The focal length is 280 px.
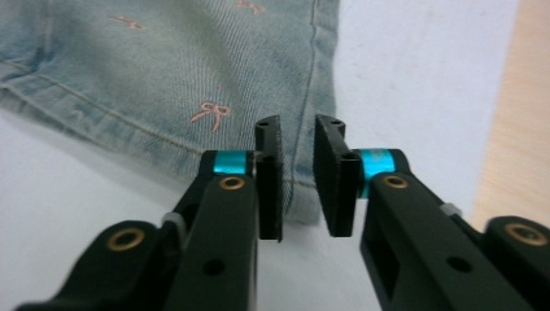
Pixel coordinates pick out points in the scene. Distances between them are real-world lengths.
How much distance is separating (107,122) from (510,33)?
30.6 cm

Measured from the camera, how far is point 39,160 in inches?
6.20

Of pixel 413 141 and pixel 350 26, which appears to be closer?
pixel 413 141

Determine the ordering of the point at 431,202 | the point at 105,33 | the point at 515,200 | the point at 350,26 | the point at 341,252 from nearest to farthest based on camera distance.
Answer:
the point at 431,202
the point at 341,252
the point at 515,200
the point at 105,33
the point at 350,26

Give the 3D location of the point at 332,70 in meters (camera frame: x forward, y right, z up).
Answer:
(0.196, 0.040, 0.059)

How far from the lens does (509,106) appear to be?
191 millimetres

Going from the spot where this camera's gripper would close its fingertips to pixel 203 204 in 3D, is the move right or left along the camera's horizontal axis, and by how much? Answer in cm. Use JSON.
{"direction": "left", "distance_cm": 2.6}

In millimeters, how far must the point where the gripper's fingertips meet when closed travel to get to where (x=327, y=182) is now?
19

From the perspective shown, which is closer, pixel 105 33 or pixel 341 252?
pixel 341 252

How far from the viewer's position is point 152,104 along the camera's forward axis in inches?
6.64

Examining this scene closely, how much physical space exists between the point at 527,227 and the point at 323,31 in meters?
0.19

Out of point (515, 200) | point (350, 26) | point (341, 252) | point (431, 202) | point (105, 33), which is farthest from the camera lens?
point (350, 26)

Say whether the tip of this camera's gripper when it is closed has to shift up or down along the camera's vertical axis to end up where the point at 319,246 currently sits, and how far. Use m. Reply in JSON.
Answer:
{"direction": "down", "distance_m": 0.039}

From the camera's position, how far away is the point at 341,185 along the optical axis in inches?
3.36

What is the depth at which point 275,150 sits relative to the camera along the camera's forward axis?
8.9 centimetres

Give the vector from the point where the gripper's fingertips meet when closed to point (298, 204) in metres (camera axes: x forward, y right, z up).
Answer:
(0.023, 0.003, -0.017)

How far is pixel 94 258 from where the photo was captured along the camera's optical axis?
0.05 meters

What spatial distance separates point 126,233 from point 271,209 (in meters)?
0.04

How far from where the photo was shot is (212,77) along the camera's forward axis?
17.7 centimetres

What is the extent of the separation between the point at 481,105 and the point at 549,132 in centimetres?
4.5

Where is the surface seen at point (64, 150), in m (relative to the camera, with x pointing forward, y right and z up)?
(0.161, -0.121, 0.002)

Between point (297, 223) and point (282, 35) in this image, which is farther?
point (282, 35)

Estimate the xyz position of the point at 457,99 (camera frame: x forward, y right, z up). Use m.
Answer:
(0.190, 0.124, 0.038)

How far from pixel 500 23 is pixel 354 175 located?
24.6cm

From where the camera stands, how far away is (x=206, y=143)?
0.16m

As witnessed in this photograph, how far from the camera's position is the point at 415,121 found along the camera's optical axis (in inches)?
7.07

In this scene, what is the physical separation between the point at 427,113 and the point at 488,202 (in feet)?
0.21
